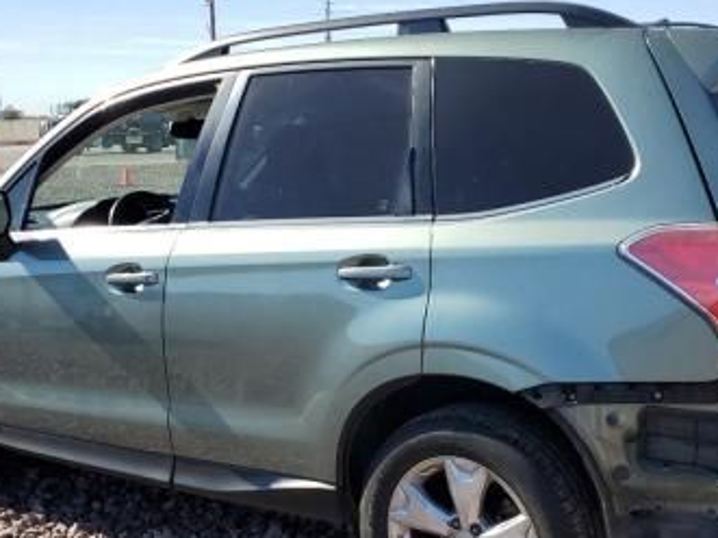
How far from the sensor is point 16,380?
4378 millimetres

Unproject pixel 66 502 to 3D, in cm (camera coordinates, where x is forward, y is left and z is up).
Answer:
(474, 131, -104)

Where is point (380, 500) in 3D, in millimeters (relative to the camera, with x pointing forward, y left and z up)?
(3315, -68, -725)

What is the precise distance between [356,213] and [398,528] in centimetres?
101

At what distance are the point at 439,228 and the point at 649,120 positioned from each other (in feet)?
2.21

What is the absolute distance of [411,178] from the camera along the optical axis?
3.37 meters

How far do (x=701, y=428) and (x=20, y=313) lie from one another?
2721mm

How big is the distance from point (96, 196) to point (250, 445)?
237cm

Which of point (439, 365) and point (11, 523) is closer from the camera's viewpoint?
point (439, 365)

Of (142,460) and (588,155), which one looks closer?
(588,155)

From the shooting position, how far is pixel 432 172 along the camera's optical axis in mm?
3323

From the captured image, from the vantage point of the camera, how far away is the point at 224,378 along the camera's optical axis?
3.68 meters

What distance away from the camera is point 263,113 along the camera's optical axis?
12.6 ft

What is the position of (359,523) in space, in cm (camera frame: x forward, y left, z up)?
(346, 0, -84)

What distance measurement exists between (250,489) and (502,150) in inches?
57.0

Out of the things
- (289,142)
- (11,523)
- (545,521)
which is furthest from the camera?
(11,523)

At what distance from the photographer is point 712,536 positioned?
2955mm

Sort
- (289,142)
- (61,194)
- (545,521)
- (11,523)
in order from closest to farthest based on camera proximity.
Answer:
(545,521)
(289,142)
(11,523)
(61,194)

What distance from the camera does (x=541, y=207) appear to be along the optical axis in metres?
3.07

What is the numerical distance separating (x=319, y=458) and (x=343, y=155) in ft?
3.30

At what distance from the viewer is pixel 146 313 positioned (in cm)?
386

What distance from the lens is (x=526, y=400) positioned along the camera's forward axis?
3.06 meters

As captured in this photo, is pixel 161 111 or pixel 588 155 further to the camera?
pixel 161 111
